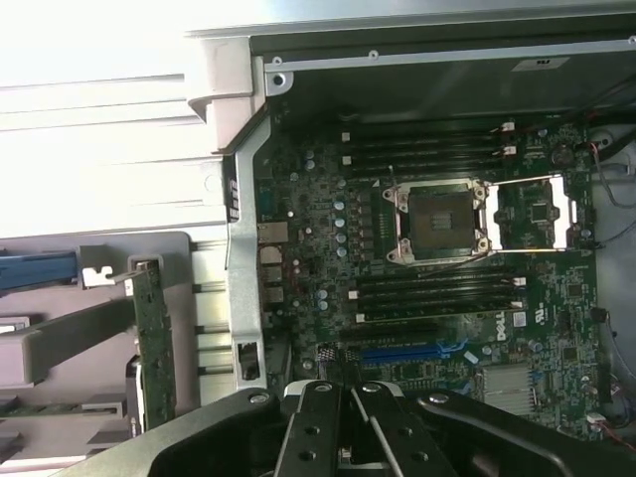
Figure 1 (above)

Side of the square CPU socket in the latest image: right.
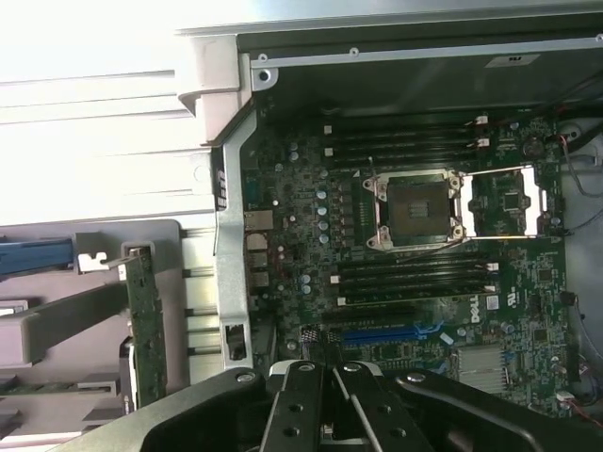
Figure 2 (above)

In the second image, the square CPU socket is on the right.
